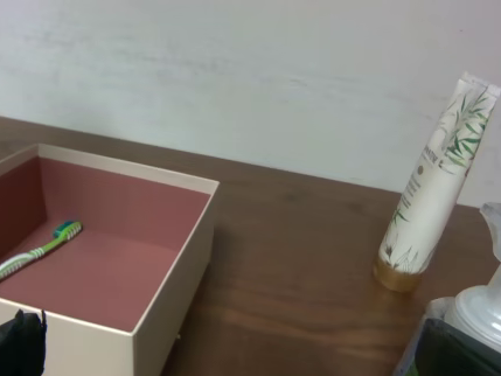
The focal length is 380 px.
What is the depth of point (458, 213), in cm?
55.5
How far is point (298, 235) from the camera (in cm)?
45.3
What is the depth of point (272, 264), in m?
0.398
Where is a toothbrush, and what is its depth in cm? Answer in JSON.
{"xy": [67, 229], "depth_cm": 39.1}
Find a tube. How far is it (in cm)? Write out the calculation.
Position in the image: (421, 216)
Opposite edges: (389, 288), (480, 80)
Apparent span = √((480 − 389)² + (288 − 80)²) = 227 px
Physical span ≈ 20.4 cm
Depth = focal length × physical span / apparent span = 380 × 20.4 / 227 = 34.1 cm
